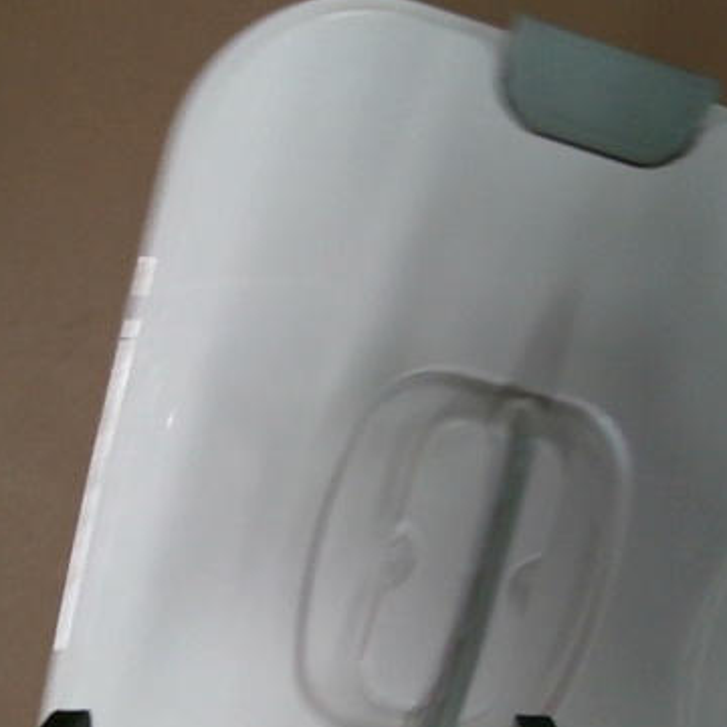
Based on the photo, the length of the grey clip @ 582,91 is estimated at 6.6 cm.
A gripper closing on the grey clip @ 582,91 needs an opening of about 3.1 cm.
The grey clip @ 582,91 sits 24.9 cm from the camera.
